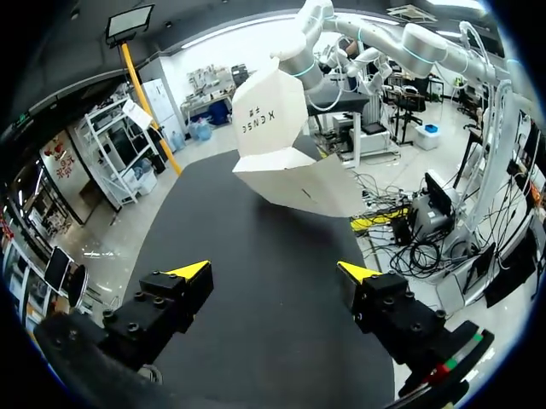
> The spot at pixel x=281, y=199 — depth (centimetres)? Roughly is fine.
Roughly 39 centimetres from the viewpoint.
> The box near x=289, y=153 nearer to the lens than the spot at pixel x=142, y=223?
Yes.
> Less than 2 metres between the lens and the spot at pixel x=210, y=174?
Yes.
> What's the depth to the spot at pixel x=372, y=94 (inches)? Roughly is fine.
Its depth is about 58 inches.
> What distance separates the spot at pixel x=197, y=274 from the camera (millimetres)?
Looks like 90 millimetres.
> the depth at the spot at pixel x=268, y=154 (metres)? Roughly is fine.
0.31 metres from the camera.
